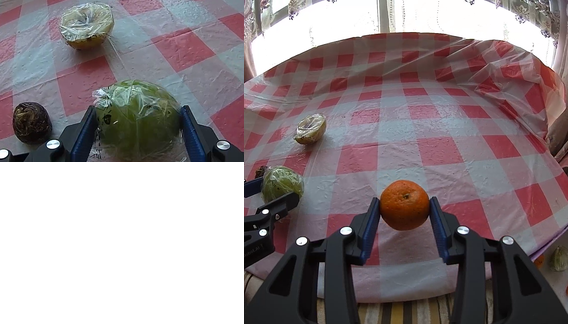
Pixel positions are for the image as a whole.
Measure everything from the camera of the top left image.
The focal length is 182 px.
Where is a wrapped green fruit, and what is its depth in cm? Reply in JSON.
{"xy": [139, 123], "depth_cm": 9.4}
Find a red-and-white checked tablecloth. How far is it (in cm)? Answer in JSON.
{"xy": [186, 53], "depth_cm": 19.7}
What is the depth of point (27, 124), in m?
0.12
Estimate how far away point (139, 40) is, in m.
0.21
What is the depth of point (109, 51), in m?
0.20
